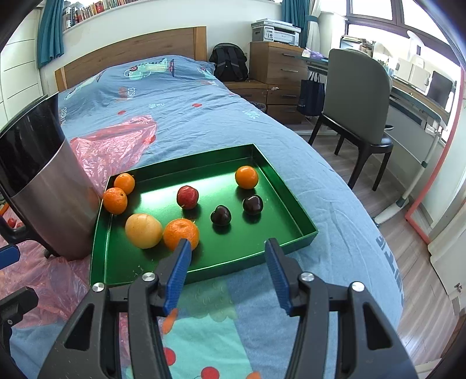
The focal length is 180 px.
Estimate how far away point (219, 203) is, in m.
0.281
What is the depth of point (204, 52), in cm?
125.9
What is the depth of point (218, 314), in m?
0.168
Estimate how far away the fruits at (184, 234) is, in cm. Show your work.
Real size ~ 4.5 cm
Edges: (162, 235), (199, 234)
Size in the image = sqrt((199 - 162)**2 + (235 - 234)**2) = 37 px
Distance = focal length * real size / size in the image = 180 * 4.5 / 37 = 21.9 cm
